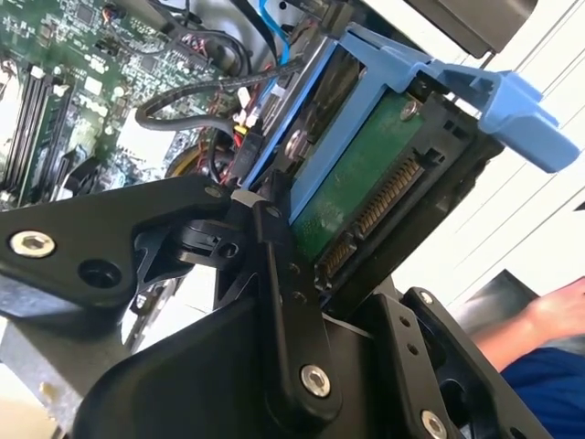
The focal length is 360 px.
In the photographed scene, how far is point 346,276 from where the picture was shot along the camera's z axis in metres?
0.11

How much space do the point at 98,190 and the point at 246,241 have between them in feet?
1.12

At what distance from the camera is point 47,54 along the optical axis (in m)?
0.32

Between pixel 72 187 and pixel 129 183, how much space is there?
2.68 inches

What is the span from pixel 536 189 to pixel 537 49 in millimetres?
151

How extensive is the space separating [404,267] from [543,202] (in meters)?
0.17

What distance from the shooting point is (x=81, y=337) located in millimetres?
65

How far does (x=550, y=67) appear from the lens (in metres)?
0.33

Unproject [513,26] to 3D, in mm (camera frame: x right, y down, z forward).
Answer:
(105, -91, 170)

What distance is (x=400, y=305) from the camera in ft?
0.34

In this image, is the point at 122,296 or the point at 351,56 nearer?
the point at 122,296

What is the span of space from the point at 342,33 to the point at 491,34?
0.243 ft

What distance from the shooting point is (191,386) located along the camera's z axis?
2.41 inches

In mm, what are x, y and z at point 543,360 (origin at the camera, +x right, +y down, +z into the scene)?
(518, 293, 735)

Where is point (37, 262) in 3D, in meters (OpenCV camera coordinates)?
(-0.044, 0.008, 0.062)

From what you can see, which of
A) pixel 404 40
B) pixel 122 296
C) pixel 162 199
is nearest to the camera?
pixel 122 296

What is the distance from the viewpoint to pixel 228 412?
0.06 metres

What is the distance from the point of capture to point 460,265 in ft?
1.51

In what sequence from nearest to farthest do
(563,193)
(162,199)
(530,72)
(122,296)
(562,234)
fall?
(122,296), (162,199), (530,72), (563,193), (562,234)

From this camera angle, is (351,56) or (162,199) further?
(351,56)

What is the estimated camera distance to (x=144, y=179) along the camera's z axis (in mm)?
379

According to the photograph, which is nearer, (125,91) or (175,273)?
(175,273)

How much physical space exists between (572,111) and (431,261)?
0.21 metres
